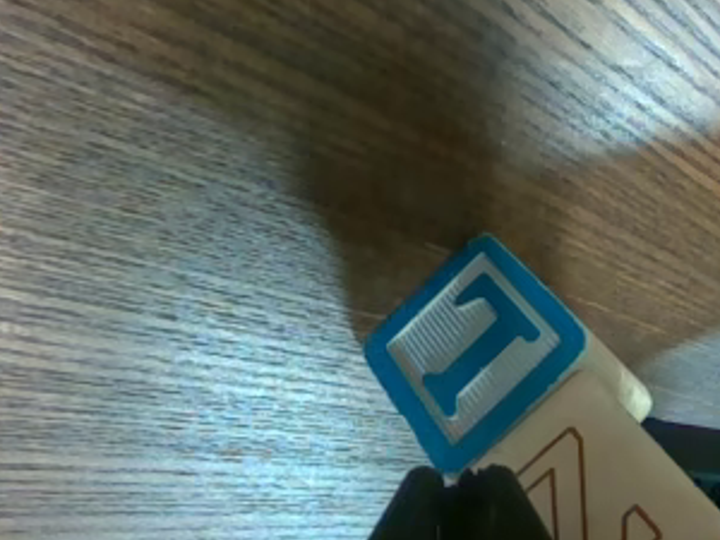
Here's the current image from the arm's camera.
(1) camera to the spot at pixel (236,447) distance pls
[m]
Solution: Approximately 0.135 meters.
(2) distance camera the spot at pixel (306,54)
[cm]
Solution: It's roughly 9.8 centimeters from the lens.
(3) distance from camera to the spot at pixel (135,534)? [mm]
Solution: The camera is 137 millimeters from the spot at pixel (135,534).
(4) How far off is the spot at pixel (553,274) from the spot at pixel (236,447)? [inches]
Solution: roughly 2.5 inches
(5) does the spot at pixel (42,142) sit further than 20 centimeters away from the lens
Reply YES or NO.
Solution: NO
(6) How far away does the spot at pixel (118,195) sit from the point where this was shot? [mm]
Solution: 99 millimeters.
